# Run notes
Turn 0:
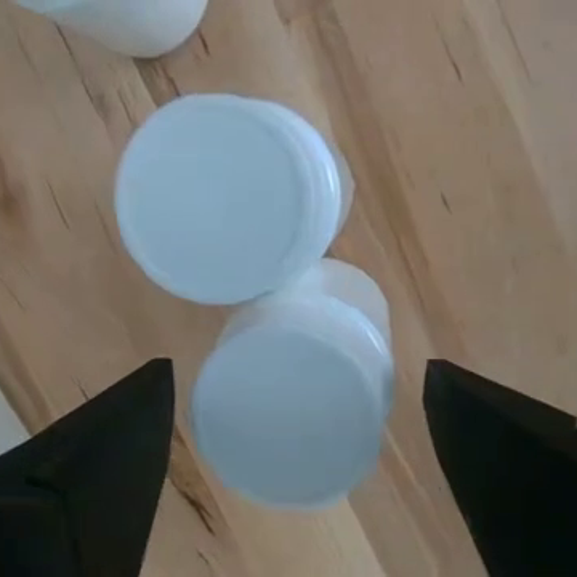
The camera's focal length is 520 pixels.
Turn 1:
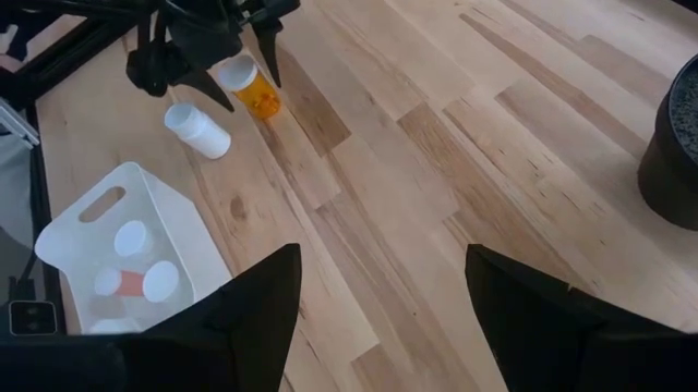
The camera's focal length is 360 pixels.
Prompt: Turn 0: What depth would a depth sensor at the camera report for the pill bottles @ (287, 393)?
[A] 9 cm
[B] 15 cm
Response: A

